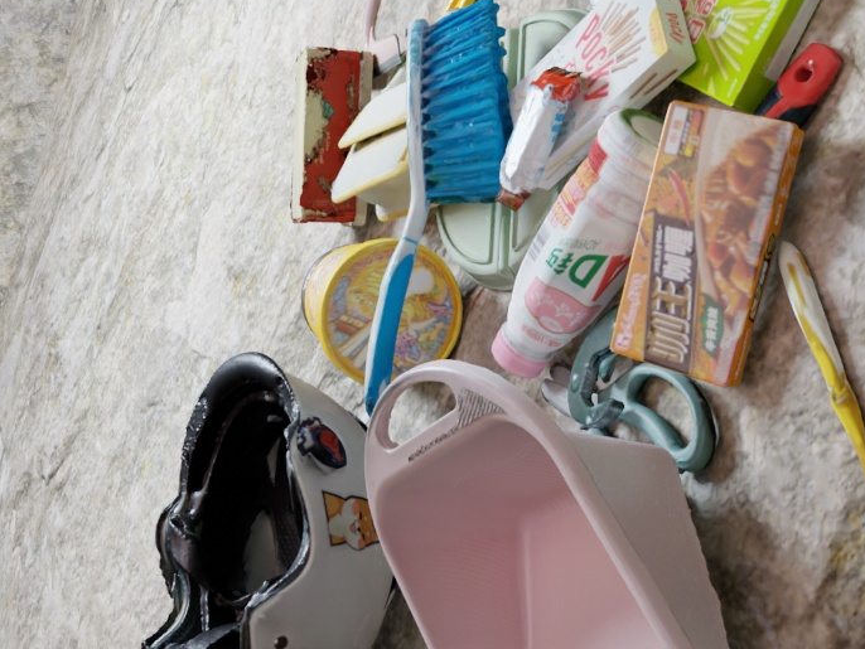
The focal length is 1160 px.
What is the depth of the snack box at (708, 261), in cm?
66.8
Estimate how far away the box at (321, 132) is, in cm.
111.2
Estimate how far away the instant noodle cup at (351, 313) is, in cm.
95.5
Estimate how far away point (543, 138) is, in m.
0.772
